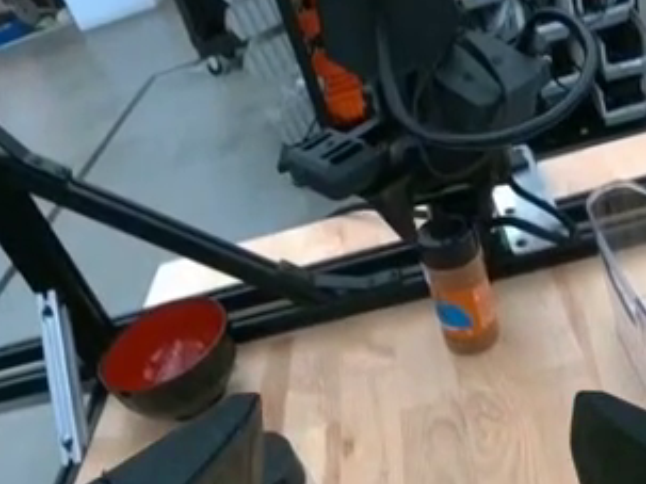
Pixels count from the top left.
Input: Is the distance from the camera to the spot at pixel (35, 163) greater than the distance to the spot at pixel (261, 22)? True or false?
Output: false
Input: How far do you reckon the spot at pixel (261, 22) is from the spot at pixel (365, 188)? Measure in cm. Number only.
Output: 237.7
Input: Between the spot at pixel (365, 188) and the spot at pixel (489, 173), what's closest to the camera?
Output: spot at pixel (365, 188)
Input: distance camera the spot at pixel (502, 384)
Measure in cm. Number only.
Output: 49.9
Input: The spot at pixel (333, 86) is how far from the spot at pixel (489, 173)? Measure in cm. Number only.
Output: 224.5
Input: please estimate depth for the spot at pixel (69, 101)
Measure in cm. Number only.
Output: 445.7
